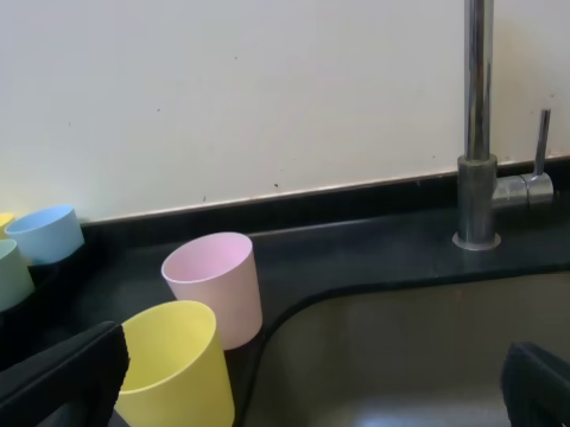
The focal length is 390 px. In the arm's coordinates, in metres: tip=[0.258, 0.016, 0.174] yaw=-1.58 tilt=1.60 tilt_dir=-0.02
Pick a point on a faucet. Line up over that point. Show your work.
Faucet: at (488, 193)
Going straight down, the gripper lands: below the image
Offset right in the image ≈ 0.144 m
Offset up in the image ≈ 0.271 m
Image right, in the arm's axes = (cos(yaw), sin(yaw)) = (cos(-1.58), sin(-1.58)) = (-0.009, -1.000)
Image up, in the arm's axes = (-sin(yaw), cos(yaw)) = (1.000, -0.009)
Move = offset right × image right + offset up × image up = 0.144 × (-0.009, -1.000) + 0.271 × (1.000, -0.009) = (0.270, -0.146) m
New position = tip + move = (0.258, 0.016) + (0.270, -0.146) = (0.528, -0.130) m
Length of the move = √(0.270² + (-0.146)²) = 0.307 m
Lined up before moving (within 0.02 m)? 0.307 ≥ 0.02, so no
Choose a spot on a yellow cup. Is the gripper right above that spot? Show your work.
Yellow cup: at (175, 393)
Going straight down, the gripper lands: below the image
Offset right in the image ≈ -0.098 m
Offset up in the image ≈ 0.073 m
Image right, in the arm's axes = (cos(yaw), sin(yaw)) = (cos(-1.58), sin(-1.58)) = (-0.009, -1.000)
Image up, in the arm's axes = (-sin(yaw), cos(yaw)) = (1.000, -0.009)
Move = offset right × image right + offset up × image up = -0.098 × (-0.009, -1.000) + 0.073 × (1.000, -0.009) = (0.074, 0.097) m
New position = tip + move = (0.258, 0.016) + (0.074, 0.097) = (0.332, 0.113) m
Length of the move = √(0.074² + 0.097²) = 0.122 m
Lined up (within 0.02 m)? 0.122 ≥ 0.02, so no
